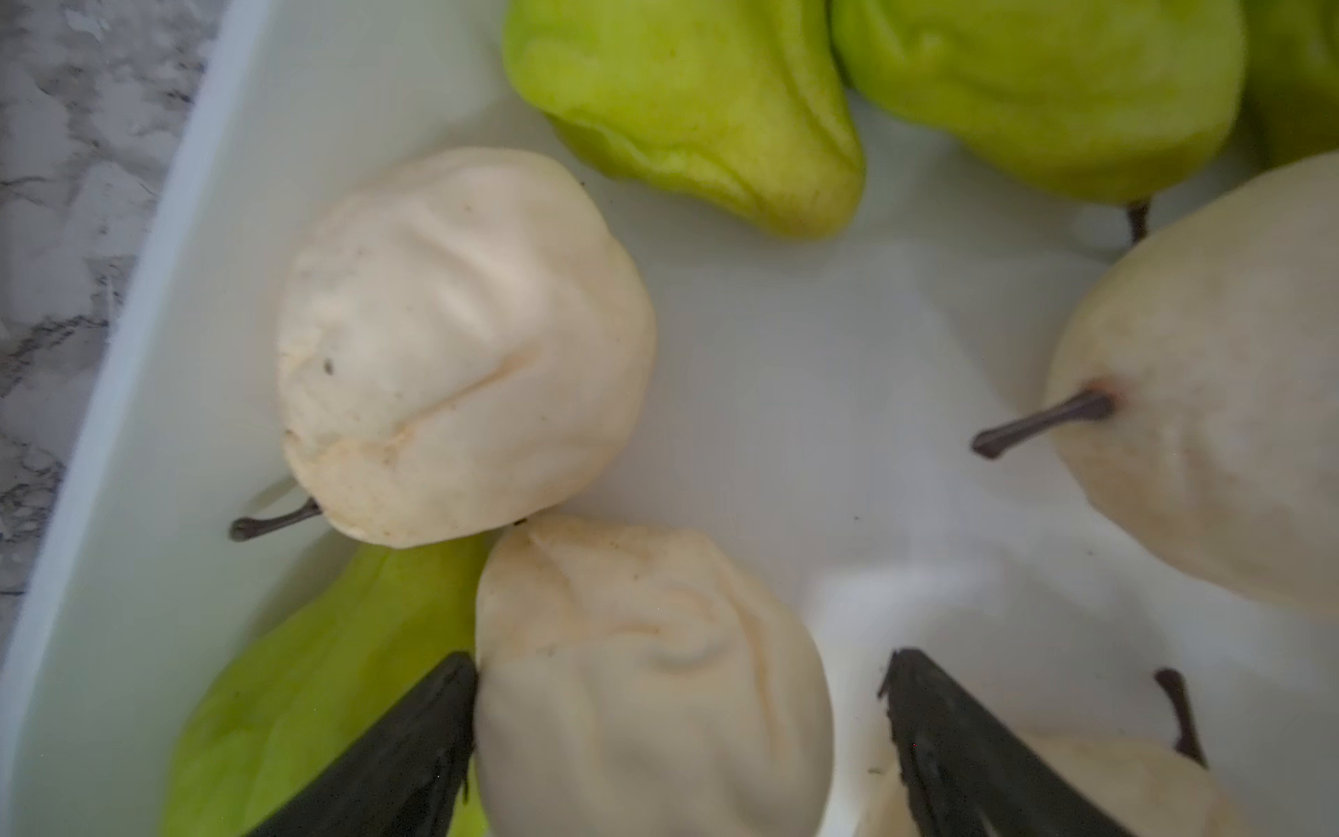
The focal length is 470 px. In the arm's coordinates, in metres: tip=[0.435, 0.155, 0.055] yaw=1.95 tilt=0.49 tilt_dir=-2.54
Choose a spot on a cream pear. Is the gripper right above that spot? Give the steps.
Cream pear: at (645, 674)
Going straight down, the gripper lands at: (675, 683)
Error right in the image ≈ -0.003 m
Error up in the image ≈ 0.011 m
Image right, in the arm's axes = (cos(yaw), sin(yaw)) = (cos(1.95), sin(1.95)) = (-0.370, 0.929)
Image up, in the arm's axes = (-sin(yaw), cos(yaw)) = (-0.929, -0.370)
Move = error right × image right + error up × image up = -0.003 × (-0.370, 0.929) + 0.011 × (-0.929, -0.370) = (-0.009, -0.007) m
Target = tip + move = (0.435, 0.155) + (-0.009, -0.007) = (0.426, 0.148) m
Length of the move = √((-0.009)² + (-0.007)²) = 0.011 m
Lined up (within 0.02 m)? 0.011 < 0.02, so yes
